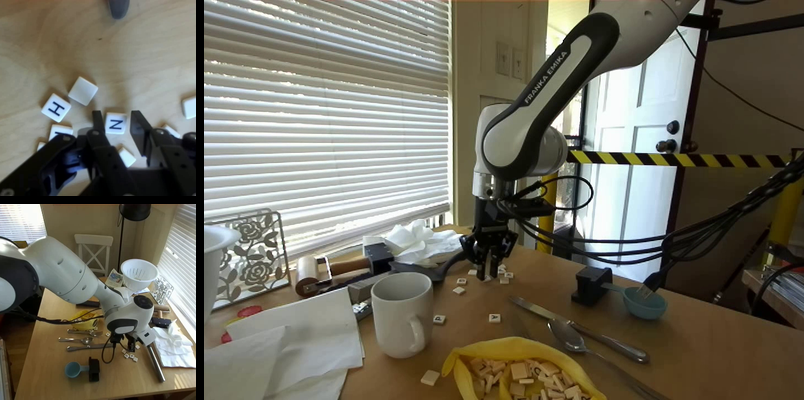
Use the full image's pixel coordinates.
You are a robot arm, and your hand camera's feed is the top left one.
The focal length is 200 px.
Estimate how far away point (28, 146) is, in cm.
17.8
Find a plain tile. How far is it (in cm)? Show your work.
Location: (83, 90)
Opposite edges: (77, 101), (89, 81)
Size in pixels = sqrt((89 - 77)^2 + (101 - 81)^2) = 23 px
Real size ≈ 1.9 cm
Distance = focal length * real size / size in pixels = 200 * 1.9 / 23 = 16.5 cm
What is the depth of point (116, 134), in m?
0.182
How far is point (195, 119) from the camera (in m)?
0.186
